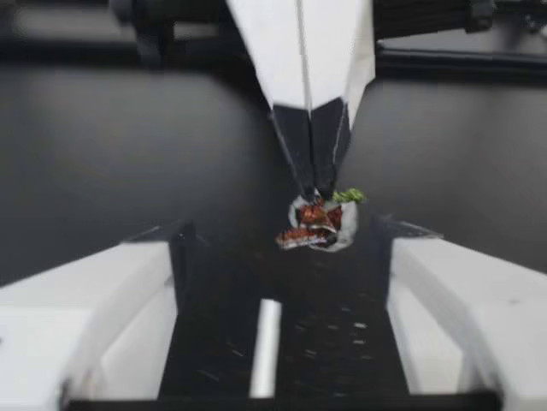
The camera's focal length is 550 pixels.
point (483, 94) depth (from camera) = 57 centimeters
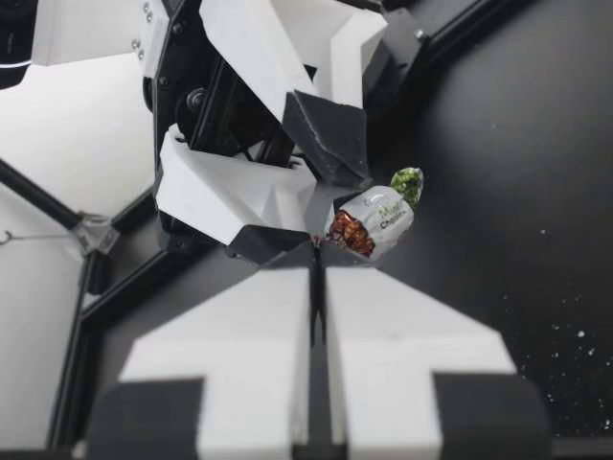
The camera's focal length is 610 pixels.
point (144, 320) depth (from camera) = 67 centimeters
